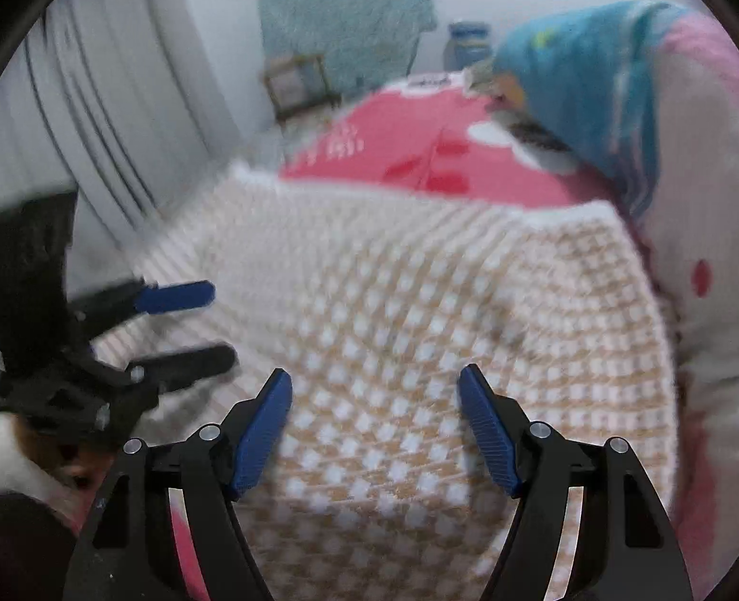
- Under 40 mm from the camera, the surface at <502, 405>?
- Nope
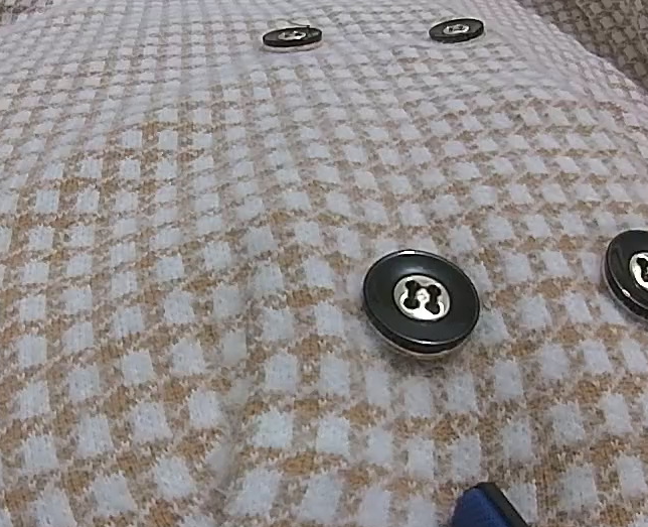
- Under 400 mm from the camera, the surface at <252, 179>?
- Yep
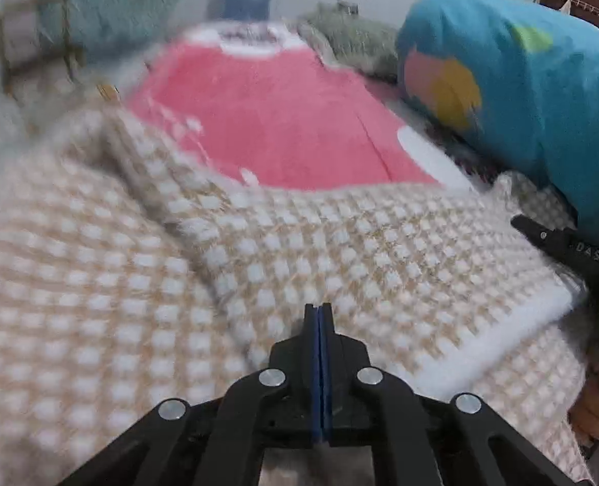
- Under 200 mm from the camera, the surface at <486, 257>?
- Yep
